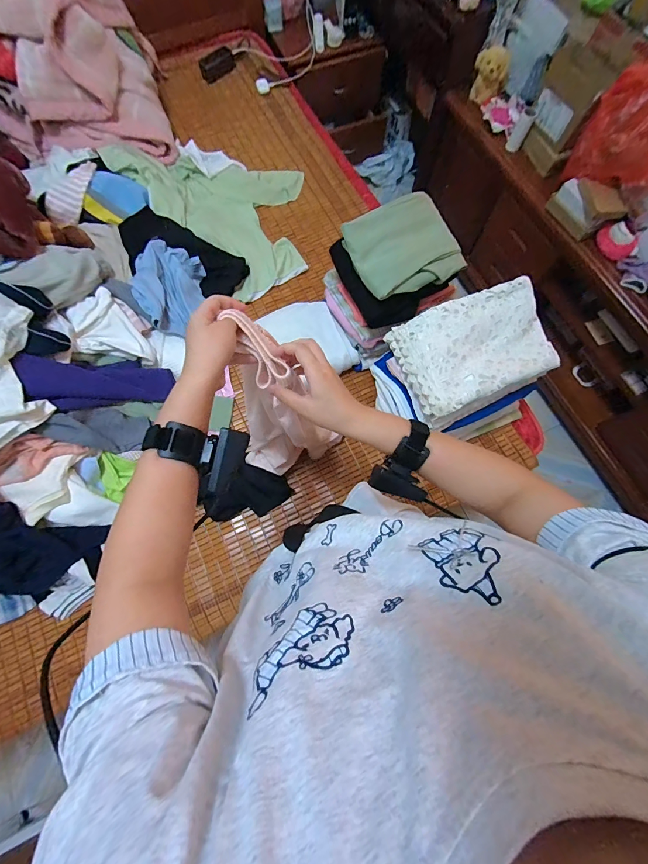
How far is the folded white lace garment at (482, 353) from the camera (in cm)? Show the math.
Edge pixels: (400, 381), (538, 315)
Physical span ≈ 31.8 cm
Span in pixels = √((538 - 400)² + (381 - 315)²) = 153 px
Focal length ≈ 340 px
Distance = focal length · physical span / span in pixels = 340 · 31.8 / 153 = 70.7 cm
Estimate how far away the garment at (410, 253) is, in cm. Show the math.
Edge pixels: (355, 271), (448, 227)
Physical span ≈ 21.8 cm
Span in pixels = √((448 - 355)² + (271 - 227)²) = 103 px
Distance = focal length · physical span / span in pixels = 340 · 21.8 / 103 = 72.0 cm
